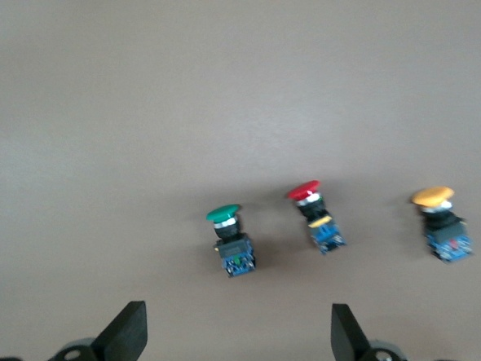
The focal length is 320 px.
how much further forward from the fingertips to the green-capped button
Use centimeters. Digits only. 19.6
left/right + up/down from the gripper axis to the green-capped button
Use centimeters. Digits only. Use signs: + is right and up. [-3.5, +1.6]
